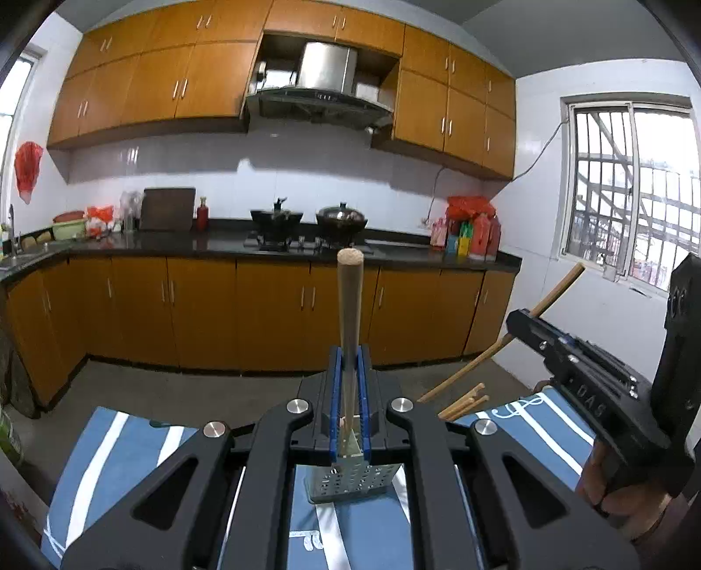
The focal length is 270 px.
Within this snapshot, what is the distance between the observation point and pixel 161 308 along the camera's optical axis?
1.183m

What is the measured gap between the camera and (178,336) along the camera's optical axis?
1.261 m

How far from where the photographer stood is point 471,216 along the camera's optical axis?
190.2 centimetres

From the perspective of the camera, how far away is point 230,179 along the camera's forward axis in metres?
1.596

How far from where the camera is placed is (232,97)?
3.688ft

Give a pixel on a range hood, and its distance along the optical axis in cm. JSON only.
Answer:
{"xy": [320, 101], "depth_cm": 122.3}

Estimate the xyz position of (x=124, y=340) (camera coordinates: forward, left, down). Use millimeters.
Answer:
(1155, 1329, 329)

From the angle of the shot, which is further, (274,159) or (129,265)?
(274,159)

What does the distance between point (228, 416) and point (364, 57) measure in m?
2.304

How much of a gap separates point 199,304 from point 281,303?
1.464ft

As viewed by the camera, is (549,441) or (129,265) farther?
(129,265)

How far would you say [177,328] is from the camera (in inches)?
49.00

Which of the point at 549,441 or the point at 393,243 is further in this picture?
the point at 393,243

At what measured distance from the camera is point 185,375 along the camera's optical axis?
4.399 feet

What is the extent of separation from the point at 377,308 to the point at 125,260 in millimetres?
1435

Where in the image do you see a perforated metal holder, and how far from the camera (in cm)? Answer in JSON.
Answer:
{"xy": [351, 482], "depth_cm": 30.1}

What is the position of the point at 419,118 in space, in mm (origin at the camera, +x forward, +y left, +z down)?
(1455, -449, -1064)

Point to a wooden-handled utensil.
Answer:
(349, 302)

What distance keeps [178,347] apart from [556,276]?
2424 mm

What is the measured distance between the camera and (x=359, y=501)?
0.316 meters
